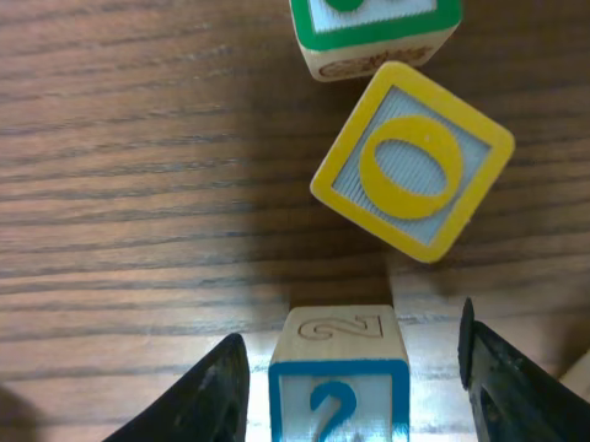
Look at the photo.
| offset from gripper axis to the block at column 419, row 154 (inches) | 0.5 right and 2.0 up |
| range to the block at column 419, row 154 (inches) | 2.9 |
